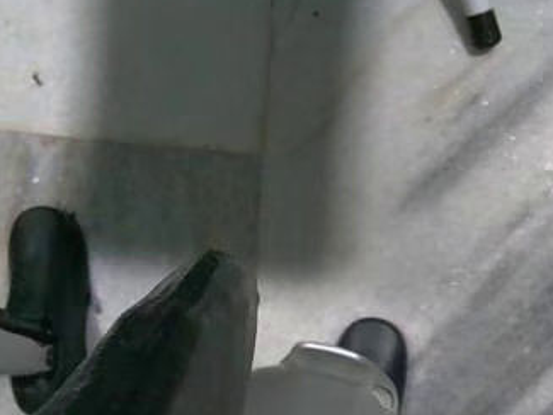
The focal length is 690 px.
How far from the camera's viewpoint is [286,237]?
64.7cm

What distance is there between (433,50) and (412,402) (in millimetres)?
326

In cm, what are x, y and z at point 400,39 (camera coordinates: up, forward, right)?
(15.5, 63.3, 11.4)

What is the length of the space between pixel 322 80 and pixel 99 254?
0.267 meters

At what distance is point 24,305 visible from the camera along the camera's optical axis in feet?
2.118

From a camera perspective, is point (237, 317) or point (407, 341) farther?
point (407, 341)

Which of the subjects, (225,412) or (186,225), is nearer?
(225,412)

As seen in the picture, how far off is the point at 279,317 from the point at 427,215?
16.7 centimetres

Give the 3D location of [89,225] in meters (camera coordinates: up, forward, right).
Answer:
(-0.018, 0.683, -0.177)

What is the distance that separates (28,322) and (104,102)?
21.4 cm

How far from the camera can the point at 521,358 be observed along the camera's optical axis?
0.599m

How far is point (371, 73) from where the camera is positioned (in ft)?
2.091

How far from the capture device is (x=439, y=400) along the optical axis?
61.2 centimetres

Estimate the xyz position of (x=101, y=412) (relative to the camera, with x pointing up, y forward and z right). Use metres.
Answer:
(-0.018, 0.063, -0.016)

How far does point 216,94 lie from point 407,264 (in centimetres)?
23.9

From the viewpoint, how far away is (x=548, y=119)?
1.977 feet

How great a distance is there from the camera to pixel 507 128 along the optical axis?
2.001ft

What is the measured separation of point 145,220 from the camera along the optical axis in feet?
2.208

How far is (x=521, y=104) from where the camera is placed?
608 mm
